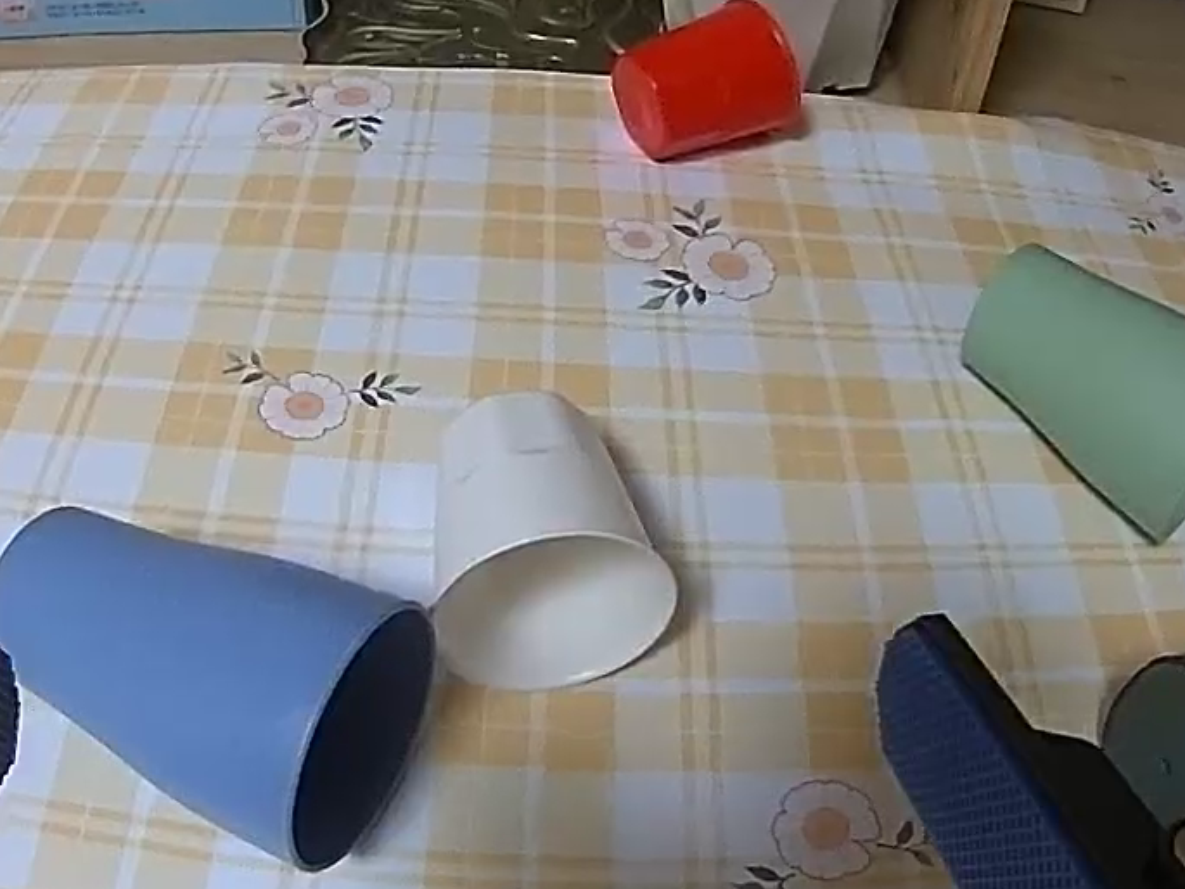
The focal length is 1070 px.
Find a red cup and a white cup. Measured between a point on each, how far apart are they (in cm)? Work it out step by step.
Red cup: at (713, 82), depth ≈ 43.0 cm
White cup: at (550, 582), depth ≈ 27.1 cm
Gap in the image plane ≈ 18.9 cm
Depth gap = 43.0 - 27.1 = 15.9 cm
Straight-line distance = √(gap in the image plane² + depth gap²) = √(18.9² + 15.9²) = 24.7 cm
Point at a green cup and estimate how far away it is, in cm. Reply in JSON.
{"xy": [1146, 402], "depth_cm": 28.5}
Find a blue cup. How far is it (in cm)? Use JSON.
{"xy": [262, 690], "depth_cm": 21.1}
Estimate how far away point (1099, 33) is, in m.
0.62
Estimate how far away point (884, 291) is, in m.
0.40
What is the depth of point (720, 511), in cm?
32.5
